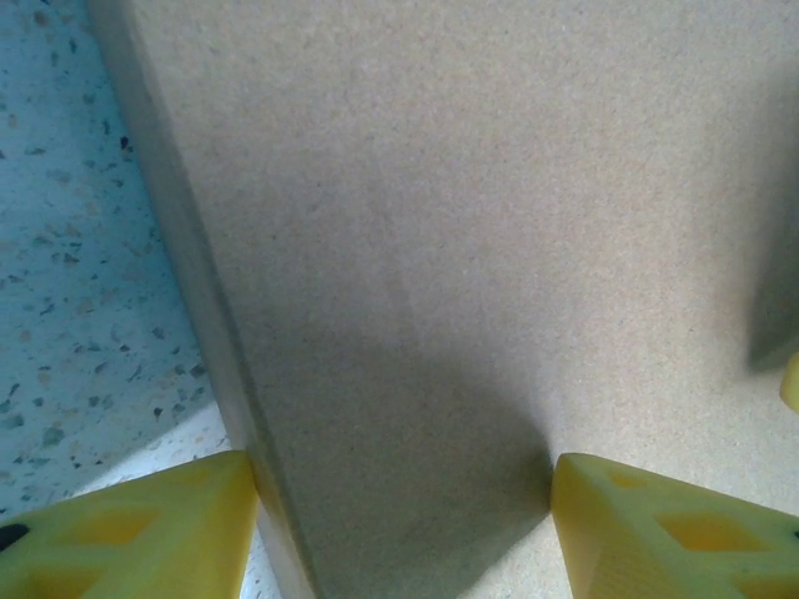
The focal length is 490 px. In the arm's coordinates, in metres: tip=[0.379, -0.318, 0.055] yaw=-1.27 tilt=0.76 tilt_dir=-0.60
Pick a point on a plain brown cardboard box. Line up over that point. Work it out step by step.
Plain brown cardboard box: pixel (481, 237)
Going straight down, the gripper lands at: (406, 477)
Gap right in the picture ≈ 0.007 m
Gap up in the picture ≈ 0.045 m
Picture right, in the arm's axes = (cos(yaw), sin(yaw)) = (cos(-1.27), sin(-1.27)) = (0.296, -0.955)
Picture up, in the arm's axes = (-sin(yaw), cos(yaw)) = (0.955, 0.296)
Move = gap right × picture right + gap up × picture up = 0.007 × (0.296, -0.955) + 0.045 × (0.955, 0.296) = (0.045, 0.007) m
New position = tip + move = (0.379, -0.318) + (0.045, 0.007) = (0.424, -0.311) m
Length of the move = √(0.045² + 0.007²) = 0.046 m
Lined up to begin with (within 0.02 m)? 0.046 ≥ 0.02, so no
